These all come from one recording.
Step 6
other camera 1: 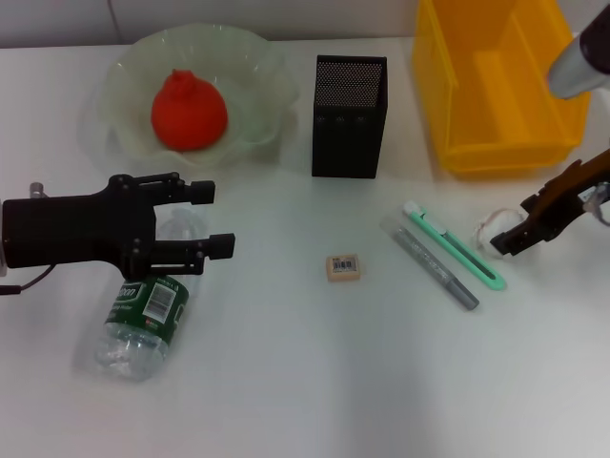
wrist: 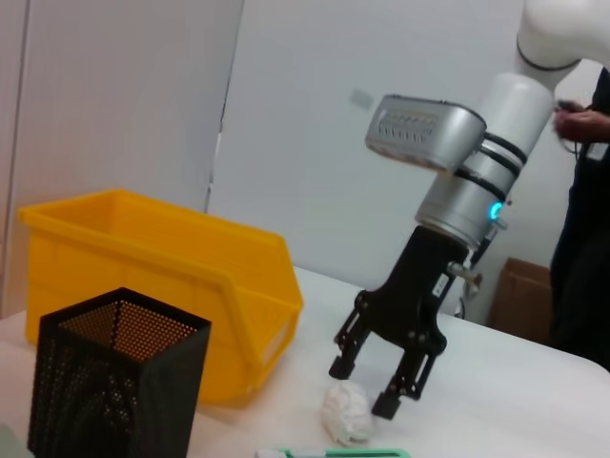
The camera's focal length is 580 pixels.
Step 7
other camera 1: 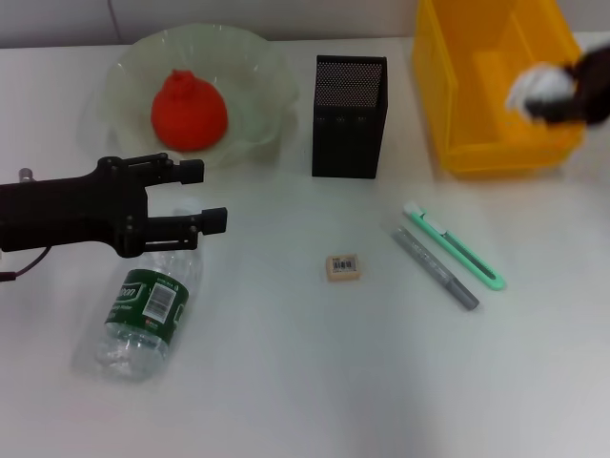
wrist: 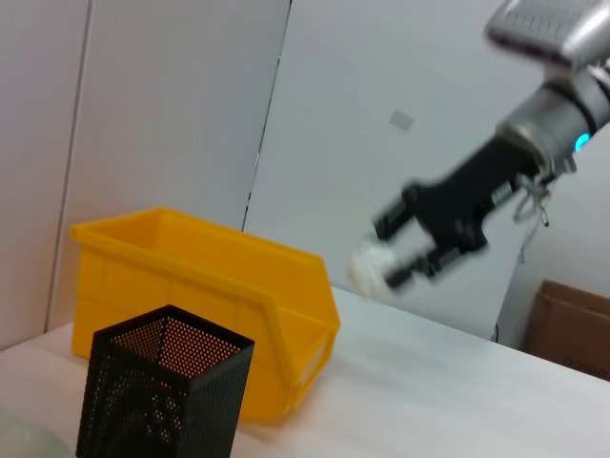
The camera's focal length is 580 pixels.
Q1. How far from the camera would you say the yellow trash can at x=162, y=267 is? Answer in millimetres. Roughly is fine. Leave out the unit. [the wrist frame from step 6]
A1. 440

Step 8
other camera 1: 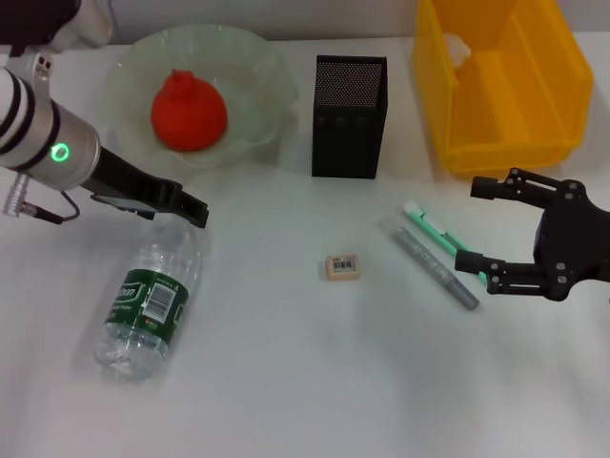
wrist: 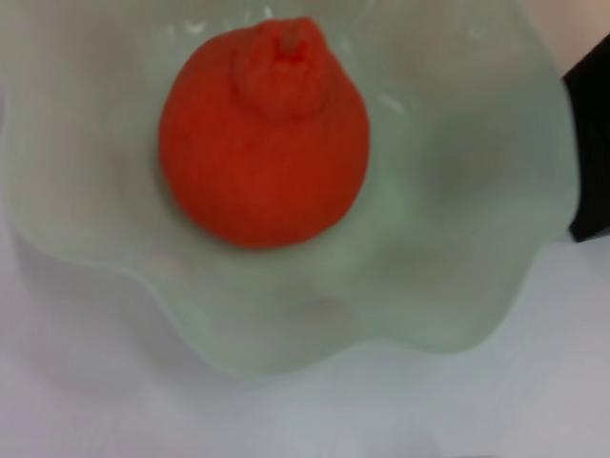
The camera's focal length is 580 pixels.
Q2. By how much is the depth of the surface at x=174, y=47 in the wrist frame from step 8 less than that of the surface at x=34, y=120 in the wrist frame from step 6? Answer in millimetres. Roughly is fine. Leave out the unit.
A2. 247

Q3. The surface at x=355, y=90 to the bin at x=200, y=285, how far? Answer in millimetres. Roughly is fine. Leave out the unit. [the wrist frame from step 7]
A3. 481

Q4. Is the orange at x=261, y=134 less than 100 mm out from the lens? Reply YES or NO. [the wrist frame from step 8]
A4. NO

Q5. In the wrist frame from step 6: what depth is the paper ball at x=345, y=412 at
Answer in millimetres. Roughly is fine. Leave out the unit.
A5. 456

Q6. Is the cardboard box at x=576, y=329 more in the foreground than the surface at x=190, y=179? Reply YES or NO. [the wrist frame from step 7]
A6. NO

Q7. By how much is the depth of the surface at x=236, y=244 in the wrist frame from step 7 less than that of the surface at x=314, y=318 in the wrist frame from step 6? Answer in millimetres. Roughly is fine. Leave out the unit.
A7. 119

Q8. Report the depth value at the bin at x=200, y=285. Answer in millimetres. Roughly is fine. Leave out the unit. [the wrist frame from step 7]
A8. 454

